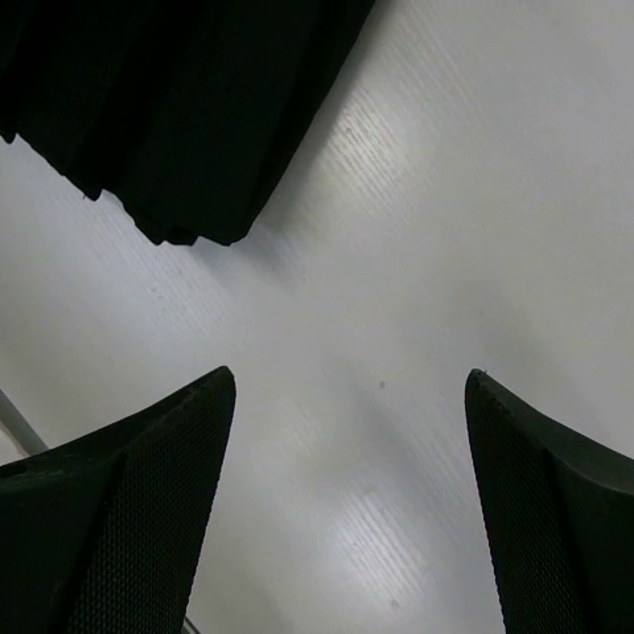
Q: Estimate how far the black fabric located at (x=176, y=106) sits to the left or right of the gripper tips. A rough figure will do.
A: 9 cm to the left.
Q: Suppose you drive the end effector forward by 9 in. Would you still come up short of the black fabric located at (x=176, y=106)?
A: No.
